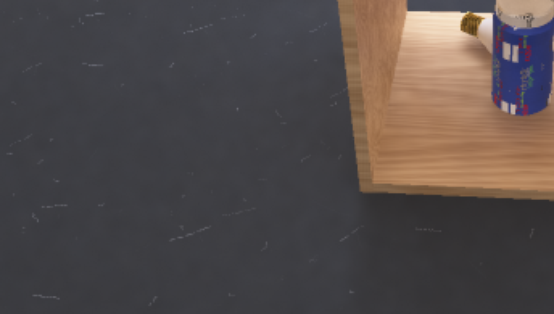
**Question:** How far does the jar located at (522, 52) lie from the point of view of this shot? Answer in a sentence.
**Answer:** The jar located at (522, 52) has a depth from the camera of 81.2 cm.

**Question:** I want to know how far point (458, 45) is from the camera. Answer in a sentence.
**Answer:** The distance between the lens and point (458, 45) is 98.1 cm.

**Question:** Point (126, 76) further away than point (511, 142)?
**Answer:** yes

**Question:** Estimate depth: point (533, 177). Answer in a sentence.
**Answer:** Point (533, 177) lies at roughly 81.0 cm from the camera.

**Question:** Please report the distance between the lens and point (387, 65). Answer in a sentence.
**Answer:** The camera is separated from point (387, 65) by 90.2 cm.

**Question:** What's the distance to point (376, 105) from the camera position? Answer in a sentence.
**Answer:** Point (376, 105) lies at roughly 84.0 cm from the camera.

